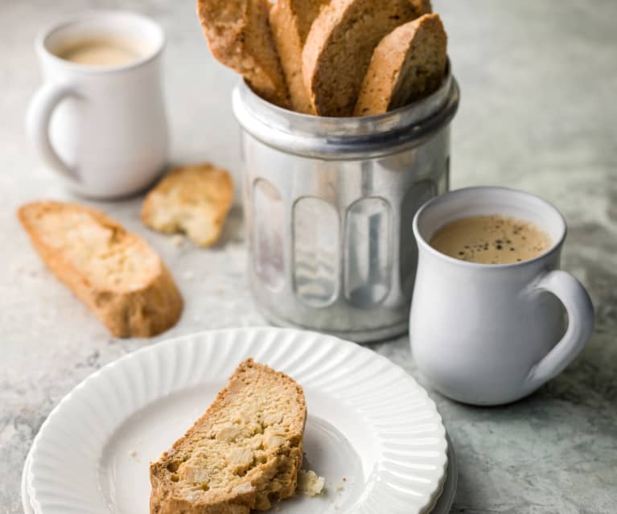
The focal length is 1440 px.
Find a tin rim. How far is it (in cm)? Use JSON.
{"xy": [347, 129], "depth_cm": 70.6}
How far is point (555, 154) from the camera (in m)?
0.930
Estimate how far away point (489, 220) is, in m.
0.730
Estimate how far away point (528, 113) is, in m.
0.981
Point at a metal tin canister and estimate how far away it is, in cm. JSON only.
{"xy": [339, 210], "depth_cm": 73.4}
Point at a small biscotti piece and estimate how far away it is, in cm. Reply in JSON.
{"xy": [104, 268], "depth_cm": 79.2}
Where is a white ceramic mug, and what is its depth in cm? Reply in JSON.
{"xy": [495, 305], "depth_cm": 68.7}
